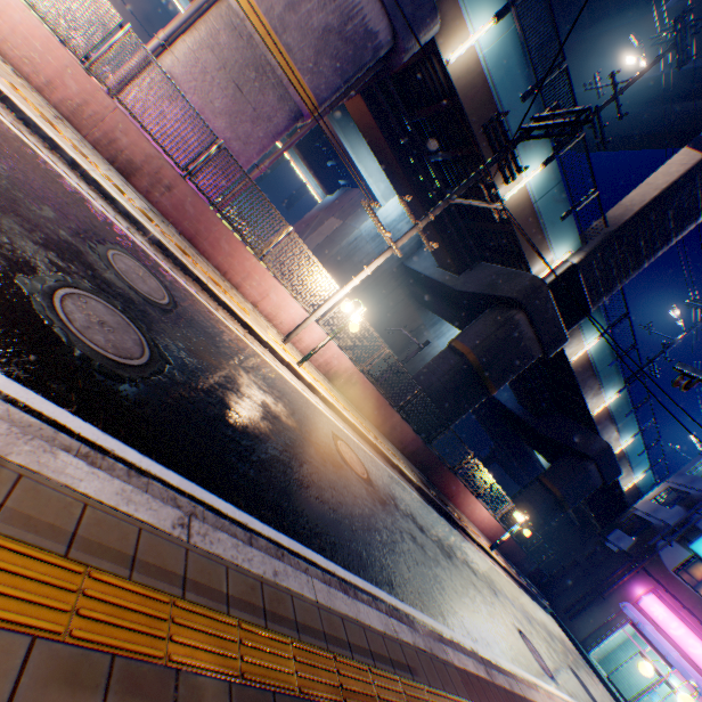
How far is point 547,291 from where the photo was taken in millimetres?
15666

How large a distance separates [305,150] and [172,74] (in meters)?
22.2

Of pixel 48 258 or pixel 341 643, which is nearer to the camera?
pixel 341 643

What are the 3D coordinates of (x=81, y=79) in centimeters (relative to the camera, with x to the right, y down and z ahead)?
(-545, -549, 730)

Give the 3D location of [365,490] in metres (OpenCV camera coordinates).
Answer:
(0.29, 2.90, 7.56)

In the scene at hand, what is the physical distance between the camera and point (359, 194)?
2648 cm

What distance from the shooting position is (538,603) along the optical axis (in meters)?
20.3

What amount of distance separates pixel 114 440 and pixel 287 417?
4009 millimetres

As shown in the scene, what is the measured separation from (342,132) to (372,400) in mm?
14760

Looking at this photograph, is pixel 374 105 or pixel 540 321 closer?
pixel 374 105

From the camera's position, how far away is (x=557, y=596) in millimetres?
23671

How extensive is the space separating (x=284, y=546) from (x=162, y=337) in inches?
117

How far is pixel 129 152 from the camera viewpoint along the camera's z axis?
26.4ft

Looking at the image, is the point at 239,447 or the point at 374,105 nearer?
the point at 239,447

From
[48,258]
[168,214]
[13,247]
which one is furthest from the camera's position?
[168,214]

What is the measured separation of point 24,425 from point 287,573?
86.6 inches

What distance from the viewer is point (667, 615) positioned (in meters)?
20.2

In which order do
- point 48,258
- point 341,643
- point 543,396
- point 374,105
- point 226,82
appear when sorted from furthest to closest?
point 543,396
point 374,105
point 226,82
point 48,258
point 341,643

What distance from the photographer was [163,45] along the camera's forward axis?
8.96m

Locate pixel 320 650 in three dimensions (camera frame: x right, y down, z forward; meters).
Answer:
(-0.23, 2.22, 2.70)

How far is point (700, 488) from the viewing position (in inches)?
907

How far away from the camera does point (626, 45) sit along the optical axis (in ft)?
69.2

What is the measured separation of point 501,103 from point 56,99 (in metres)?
12.7
